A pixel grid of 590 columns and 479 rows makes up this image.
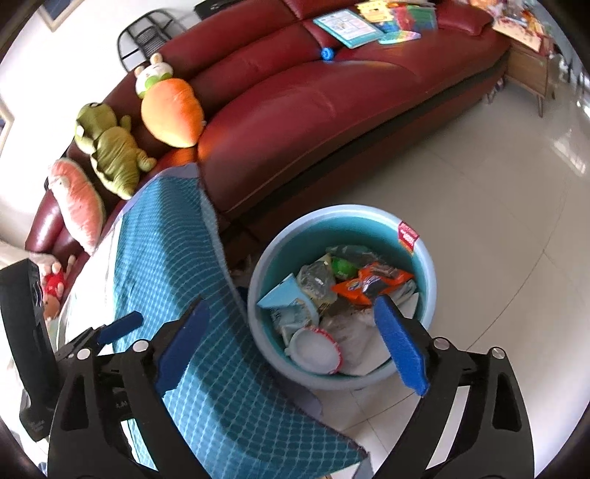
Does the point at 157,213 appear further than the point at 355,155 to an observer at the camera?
No

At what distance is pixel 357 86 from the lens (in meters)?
0.506

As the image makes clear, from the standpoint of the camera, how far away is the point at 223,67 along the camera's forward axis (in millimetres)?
754

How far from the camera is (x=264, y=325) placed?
27.7 centimetres

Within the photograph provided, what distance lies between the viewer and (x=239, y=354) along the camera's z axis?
254 millimetres

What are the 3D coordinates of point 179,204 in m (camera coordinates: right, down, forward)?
(-0.249, -0.075, 0.456)

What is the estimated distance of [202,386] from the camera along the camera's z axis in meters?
0.190

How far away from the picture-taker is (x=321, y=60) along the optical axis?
822mm

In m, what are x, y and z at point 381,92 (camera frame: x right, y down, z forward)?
(0.248, -0.405, 0.500)

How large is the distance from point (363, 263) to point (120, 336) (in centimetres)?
31.3

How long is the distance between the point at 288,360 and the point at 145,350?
22.0 cm

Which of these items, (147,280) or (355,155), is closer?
(147,280)

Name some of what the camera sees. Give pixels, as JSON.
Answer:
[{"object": "floor", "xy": [498, 221]}]

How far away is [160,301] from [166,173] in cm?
41.6

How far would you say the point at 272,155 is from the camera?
52.7 centimetres

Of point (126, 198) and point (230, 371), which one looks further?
point (126, 198)

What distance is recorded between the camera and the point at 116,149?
0.660 metres

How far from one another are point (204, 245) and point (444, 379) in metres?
0.430
